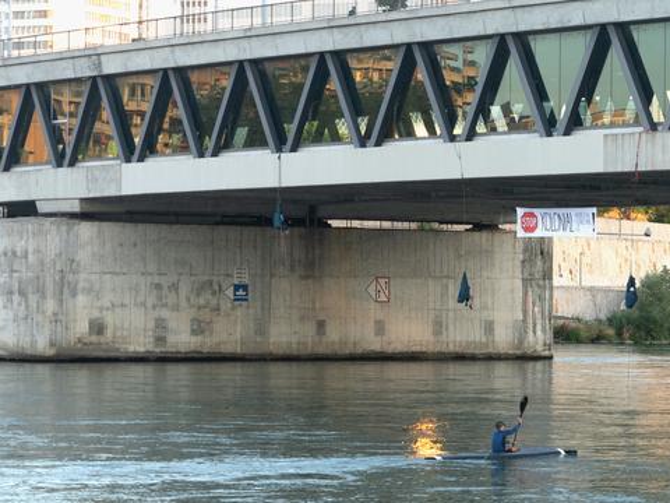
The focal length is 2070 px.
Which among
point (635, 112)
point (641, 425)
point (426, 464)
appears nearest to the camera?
point (426, 464)

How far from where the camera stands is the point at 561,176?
63.8m

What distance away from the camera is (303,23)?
230ft

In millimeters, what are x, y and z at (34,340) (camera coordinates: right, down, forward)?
(-11546, 3402, 79251)

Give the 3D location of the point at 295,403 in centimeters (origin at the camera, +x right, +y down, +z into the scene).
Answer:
(-114, 434, 5921)

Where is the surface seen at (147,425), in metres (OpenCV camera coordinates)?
(-4.58, 4.24, 50.35)

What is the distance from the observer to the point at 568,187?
7117 cm

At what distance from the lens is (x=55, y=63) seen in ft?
260

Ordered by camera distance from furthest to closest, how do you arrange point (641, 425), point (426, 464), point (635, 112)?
point (635, 112) > point (641, 425) > point (426, 464)

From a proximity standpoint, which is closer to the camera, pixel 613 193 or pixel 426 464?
pixel 426 464

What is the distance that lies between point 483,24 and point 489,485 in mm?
28178

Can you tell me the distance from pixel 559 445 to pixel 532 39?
68.8 ft

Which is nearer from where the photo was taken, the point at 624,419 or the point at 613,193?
the point at 624,419

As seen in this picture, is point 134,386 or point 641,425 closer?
point 641,425

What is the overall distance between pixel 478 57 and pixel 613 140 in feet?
20.9

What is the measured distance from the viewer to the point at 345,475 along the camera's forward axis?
39.3 metres

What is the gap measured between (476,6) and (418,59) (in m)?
3.43

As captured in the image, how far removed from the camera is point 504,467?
136 ft

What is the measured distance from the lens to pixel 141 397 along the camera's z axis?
60.3 metres

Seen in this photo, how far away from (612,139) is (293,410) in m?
13.1

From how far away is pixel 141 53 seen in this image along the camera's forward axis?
76.1m

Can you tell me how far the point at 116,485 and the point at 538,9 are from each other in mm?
29815

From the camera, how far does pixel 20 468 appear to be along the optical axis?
39499 millimetres
